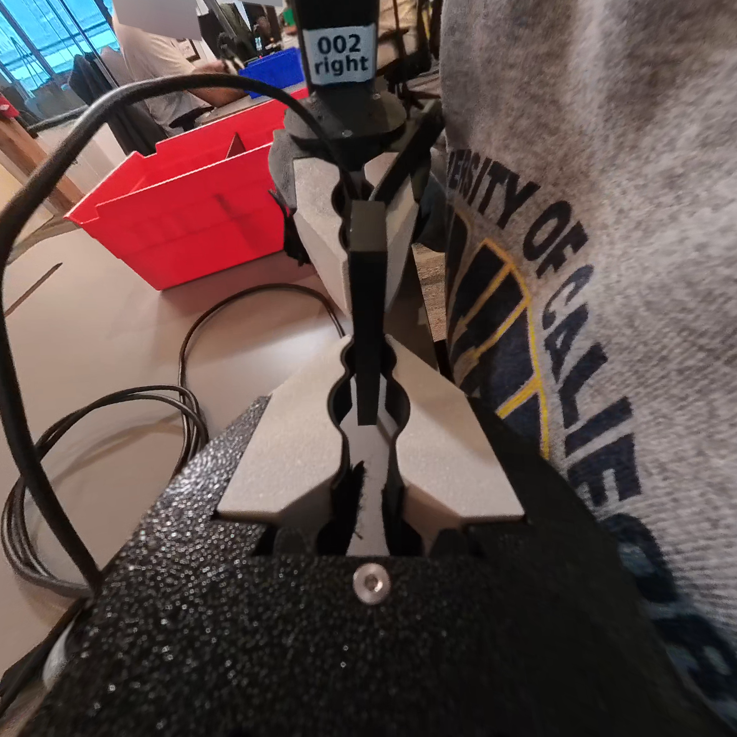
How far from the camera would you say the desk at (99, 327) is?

Somewhere near 359 mm.

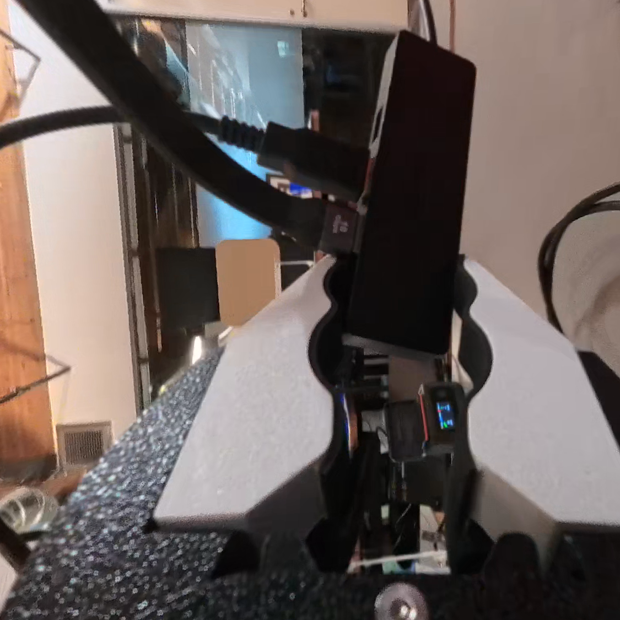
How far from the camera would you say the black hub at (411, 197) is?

Somewhere near 128 mm.

